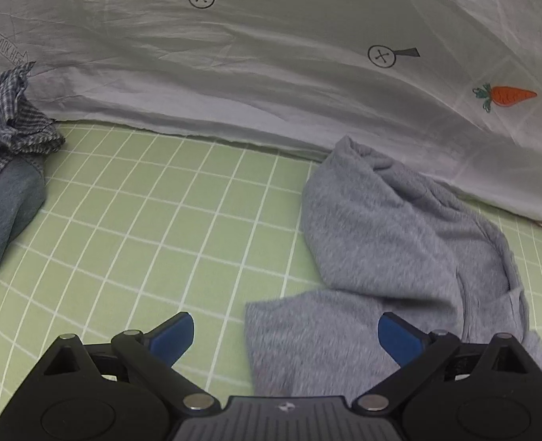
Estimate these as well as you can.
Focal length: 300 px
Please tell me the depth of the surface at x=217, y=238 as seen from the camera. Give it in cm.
26.0 cm
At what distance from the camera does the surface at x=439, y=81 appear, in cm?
23.9 cm
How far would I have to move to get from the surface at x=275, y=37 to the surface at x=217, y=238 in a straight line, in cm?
20.8 cm
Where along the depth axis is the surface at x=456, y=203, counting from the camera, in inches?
11.5 in
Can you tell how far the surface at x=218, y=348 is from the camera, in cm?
20.4 cm
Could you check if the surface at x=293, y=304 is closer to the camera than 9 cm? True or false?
false
